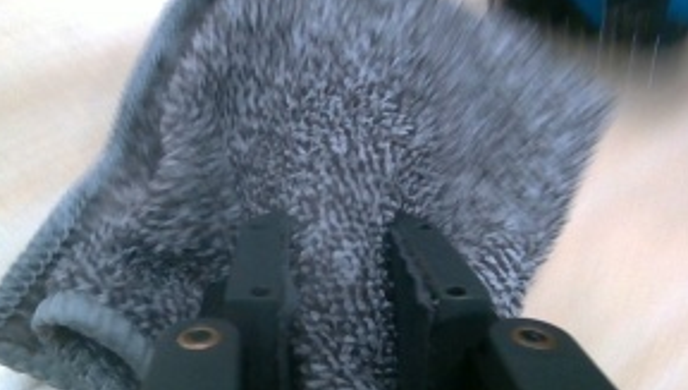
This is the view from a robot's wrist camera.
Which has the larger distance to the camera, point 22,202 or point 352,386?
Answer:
point 22,202
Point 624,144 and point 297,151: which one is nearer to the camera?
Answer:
point 297,151
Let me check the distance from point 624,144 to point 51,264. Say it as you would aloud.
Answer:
seventeen centimetres
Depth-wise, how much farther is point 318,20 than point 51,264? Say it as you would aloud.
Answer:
three centimetres
